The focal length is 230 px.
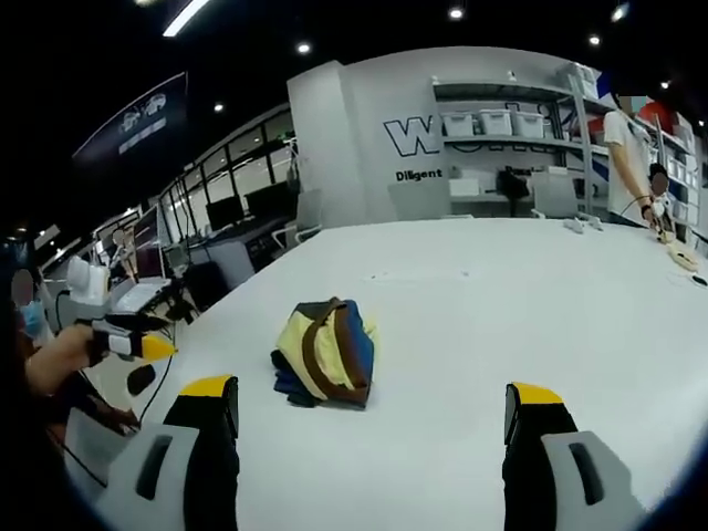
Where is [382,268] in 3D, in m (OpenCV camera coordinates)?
(0.041, -0.023, 0.640)

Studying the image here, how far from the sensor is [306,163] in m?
2.444

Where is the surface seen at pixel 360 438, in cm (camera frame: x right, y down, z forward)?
(-0.8, 18.3, 21.9)

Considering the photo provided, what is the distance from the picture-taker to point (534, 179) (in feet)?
4.990

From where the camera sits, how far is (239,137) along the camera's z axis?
3.177 m

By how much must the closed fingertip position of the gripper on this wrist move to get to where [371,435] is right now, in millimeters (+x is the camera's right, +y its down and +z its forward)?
(-7, 125, 93)

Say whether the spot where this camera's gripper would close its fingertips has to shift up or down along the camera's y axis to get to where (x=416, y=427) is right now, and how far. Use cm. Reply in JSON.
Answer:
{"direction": "down", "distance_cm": 11.5}

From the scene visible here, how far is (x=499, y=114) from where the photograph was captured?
1.410 meters

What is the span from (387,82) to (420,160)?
1088mm

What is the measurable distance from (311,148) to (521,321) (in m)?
2.754

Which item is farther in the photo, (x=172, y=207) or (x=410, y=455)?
(x=172, y=207)

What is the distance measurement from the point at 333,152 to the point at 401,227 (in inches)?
74.56

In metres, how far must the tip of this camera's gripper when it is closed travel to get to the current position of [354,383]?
0.162

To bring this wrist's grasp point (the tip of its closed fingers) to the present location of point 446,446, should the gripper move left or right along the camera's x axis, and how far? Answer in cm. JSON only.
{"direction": "right", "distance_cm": 7.3}

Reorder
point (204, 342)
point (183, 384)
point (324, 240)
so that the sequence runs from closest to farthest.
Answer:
point (183, 384)
point (204, 342)
point (324, 240)

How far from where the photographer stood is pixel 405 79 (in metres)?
1.952

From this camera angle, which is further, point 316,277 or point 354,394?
point 316,277

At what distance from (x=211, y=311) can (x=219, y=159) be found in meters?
4.468

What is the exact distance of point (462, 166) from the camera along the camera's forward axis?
224.0 centimetres

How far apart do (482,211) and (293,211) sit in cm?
204.8

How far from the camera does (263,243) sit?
220.6 centimetres

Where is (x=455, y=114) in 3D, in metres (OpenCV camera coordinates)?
(0.779, -1.439, 1.593)

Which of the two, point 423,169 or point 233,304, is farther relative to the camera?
point 423,169

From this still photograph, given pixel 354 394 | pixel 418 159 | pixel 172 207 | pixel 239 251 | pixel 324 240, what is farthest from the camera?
pixel 172 207

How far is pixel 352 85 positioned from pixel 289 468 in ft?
10.478

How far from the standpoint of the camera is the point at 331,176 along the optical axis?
2494 millimetres

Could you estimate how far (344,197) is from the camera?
101.83 inches
